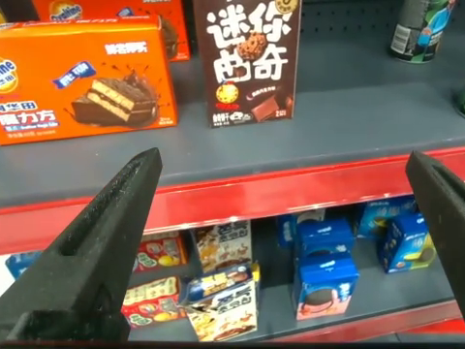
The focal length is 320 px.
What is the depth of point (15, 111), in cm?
29.2
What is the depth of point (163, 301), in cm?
55.8
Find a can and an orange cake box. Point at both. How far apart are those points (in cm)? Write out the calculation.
Can: pixel (418, 42), depth ≈ 44.0 cm
Orange cake box: pixel (66, 79), depth ≈ 28.2 cm
Offset across the image ≈ 40.5 cm
Depth offset = 44.0 - 28.2 = 15.8 cm
Distance = sqrt(offset across the image^2 + depth offset^2) = sqrt(40.5^2 + 15.8^2) = 43.5 cm
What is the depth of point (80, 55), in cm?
27.1
